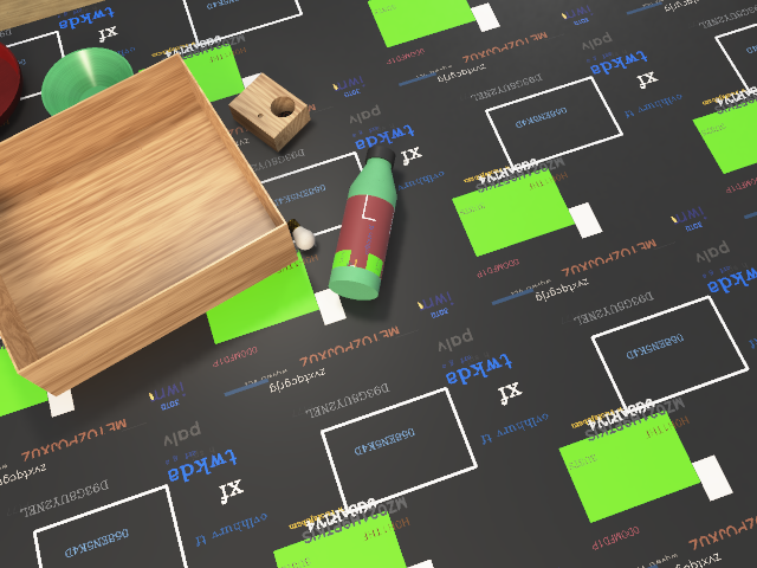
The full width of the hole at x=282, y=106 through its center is 2.7 centimetres.
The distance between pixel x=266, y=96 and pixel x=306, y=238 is 17.3 centimetres.
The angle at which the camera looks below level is 68°.
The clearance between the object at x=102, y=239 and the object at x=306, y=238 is 0.5 centimetres.
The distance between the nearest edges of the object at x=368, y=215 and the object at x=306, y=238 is 2.8 centimetres.
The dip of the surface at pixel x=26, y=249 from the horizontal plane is 0°.
